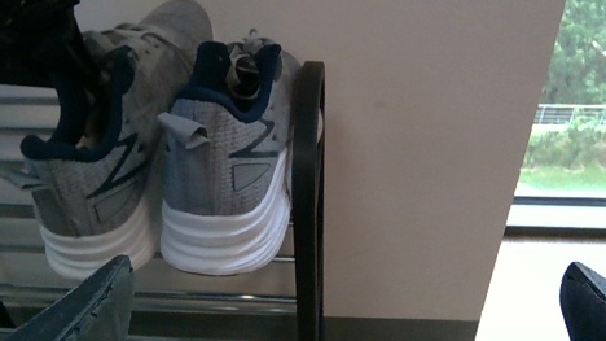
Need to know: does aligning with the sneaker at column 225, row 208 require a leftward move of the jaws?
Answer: yep
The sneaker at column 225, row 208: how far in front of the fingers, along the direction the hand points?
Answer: 16.0 centimetres
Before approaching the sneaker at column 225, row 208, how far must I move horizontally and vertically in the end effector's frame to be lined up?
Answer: left by 5.3 centimetres, then down by 9.8 centimetres
